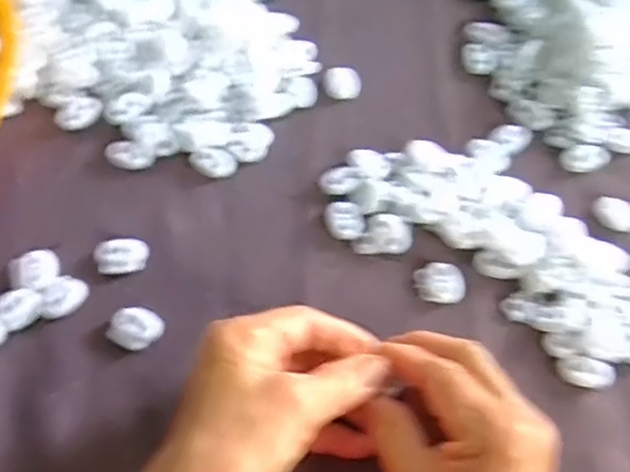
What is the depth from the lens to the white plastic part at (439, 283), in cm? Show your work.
Edges: (413, 283), (465, 283)
Real size parallel to the image plane ≈ 2.8 cm
Size in pixels = 465 - 413 = 52 px
Focal length ≈ 640 px
Depth = focal length * real size / size in pixels = 640 * 2.8 / 52 = 34.5 cm
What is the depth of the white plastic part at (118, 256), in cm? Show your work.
Edges: (93, 256), (149, 256)
Real size parallel to the image plane ≈ 3.0 cm
Size in pixels = 149 - 93 = 56 px
Depth = focal length * real size / size in pixels = 640 * 3.0 / 56 = 34.3 cm
